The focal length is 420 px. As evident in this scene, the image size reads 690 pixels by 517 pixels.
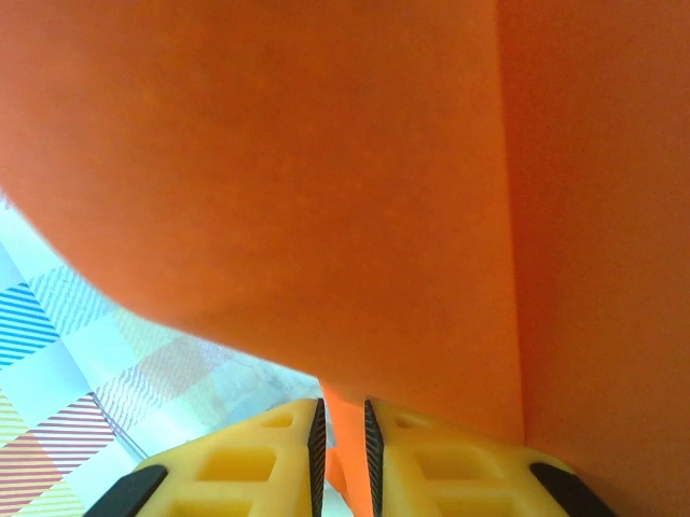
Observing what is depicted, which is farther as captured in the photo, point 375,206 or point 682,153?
point 375,206

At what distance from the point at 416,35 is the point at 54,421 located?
67.3cm

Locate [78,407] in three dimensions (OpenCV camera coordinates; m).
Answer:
(-0.355, 0.200, 0.569)

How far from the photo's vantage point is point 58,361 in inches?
21.61

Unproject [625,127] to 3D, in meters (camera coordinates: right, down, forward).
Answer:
(0.028, -0.013, 0.042)

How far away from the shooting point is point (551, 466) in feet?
0.200

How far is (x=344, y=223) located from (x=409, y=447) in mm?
38

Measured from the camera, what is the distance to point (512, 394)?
67 mm

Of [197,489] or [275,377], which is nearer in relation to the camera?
[197,489]

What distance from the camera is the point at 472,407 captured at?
0.239 ft

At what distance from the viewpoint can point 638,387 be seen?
5.2cm

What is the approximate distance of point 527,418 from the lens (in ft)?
0.217

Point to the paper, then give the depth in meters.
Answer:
(322, 162), 0.070 meters

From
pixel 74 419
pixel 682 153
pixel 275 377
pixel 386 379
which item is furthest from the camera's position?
pixel 74 419

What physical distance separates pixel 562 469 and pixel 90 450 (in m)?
0.686

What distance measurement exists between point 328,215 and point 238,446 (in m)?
0.041

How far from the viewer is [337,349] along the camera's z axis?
0.089 metres

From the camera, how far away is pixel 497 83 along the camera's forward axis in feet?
0.159
